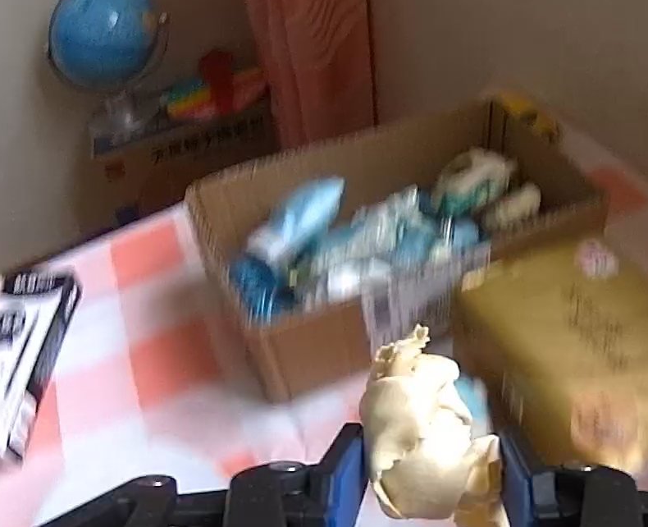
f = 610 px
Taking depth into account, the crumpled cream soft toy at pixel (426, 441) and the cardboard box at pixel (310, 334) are 6.7 inches apart.
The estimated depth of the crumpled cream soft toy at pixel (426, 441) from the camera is 5.3 inches.
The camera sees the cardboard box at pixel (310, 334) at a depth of 11.9 inches.
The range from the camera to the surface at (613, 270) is 11.4 inches.
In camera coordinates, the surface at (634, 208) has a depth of 16.4 inches.
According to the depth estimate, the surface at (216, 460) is 12.4 inches from the camera.
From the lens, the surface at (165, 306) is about 16.3 inches away.
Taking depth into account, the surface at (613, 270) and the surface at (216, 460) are 9.1 inches apart.
